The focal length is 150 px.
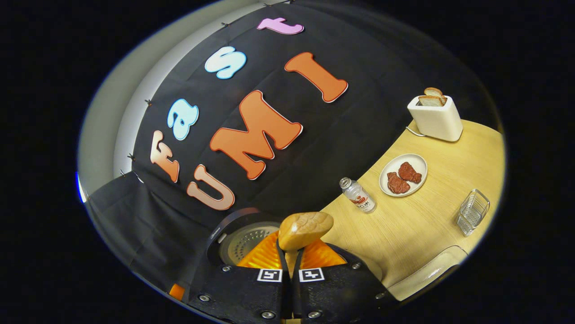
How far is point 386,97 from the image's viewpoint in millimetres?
513

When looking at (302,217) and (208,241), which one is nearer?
(302,217)

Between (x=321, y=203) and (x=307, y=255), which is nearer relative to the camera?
(x=307, y=255)

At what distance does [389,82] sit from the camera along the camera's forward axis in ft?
1.551

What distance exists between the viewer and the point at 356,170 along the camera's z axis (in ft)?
2.202

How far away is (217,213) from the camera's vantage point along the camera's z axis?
861 millimetres

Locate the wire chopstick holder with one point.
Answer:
(472, 211)

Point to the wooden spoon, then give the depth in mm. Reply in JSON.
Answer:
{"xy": [306, 229], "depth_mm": 89}

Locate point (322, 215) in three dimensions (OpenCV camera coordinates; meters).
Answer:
(0.025, 0.042, 0.099)

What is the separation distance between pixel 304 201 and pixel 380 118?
62.7 centimetres

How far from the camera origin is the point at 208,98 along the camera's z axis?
543 millimetres

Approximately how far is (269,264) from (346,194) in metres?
0.405

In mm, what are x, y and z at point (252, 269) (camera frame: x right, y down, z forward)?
(-22, 73, 64)

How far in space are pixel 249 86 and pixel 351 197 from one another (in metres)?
0.641

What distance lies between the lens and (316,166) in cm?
67.0

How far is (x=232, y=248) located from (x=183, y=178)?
70.4 cm

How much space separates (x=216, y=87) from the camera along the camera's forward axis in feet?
1.717

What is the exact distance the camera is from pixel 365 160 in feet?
2.130

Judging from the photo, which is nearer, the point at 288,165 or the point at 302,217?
the point at 302,217
